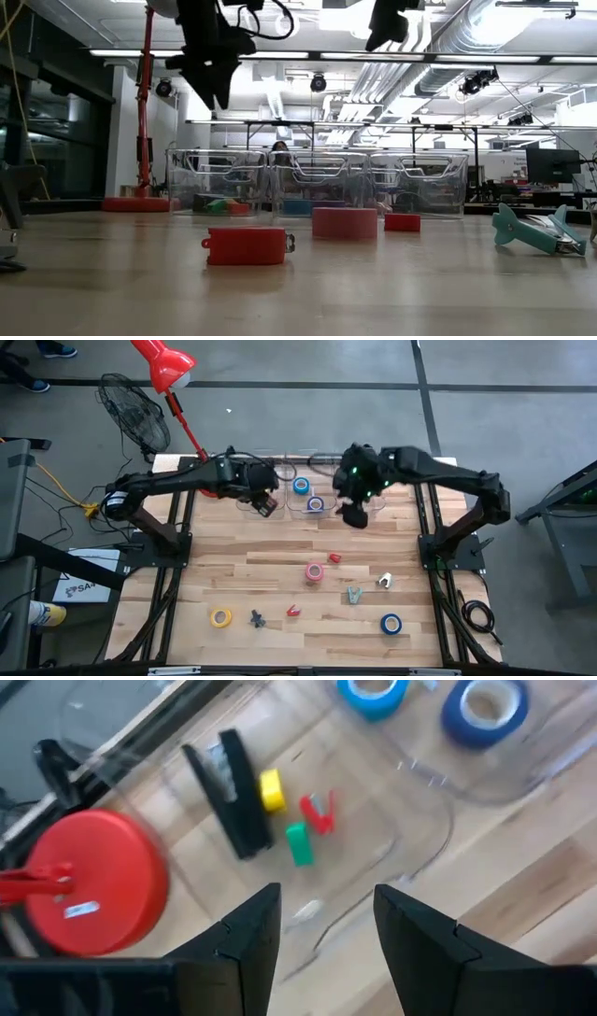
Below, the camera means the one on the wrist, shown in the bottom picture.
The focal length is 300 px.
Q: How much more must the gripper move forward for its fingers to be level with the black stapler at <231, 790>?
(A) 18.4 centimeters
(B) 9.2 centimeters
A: (A) 18.4 centimeters
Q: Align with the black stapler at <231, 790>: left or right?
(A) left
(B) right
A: (A) left
